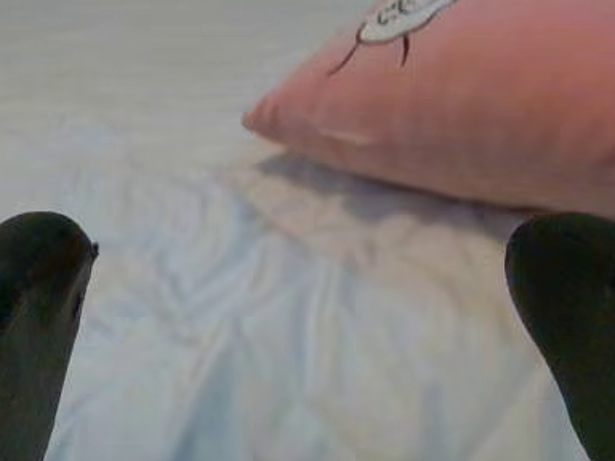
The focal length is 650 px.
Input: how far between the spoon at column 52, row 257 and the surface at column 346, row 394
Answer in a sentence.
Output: I can't spot any spoon.
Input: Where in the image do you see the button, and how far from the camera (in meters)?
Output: The camera can't see the button from here.
Input: What is the distance between the camera and the surface at column 281, row 352? Tell me briefly.
Output: Approximately 0.31 m.
Input: Camera-to-surface at column 213, row 440 range? Tell me briefly.
Output: About 0.27 m.
Input: Tell me the distance from the viewpoint to the pink pillow at column 542, row 44. Tell me briefly.
Output: 0.30 m, roughly.
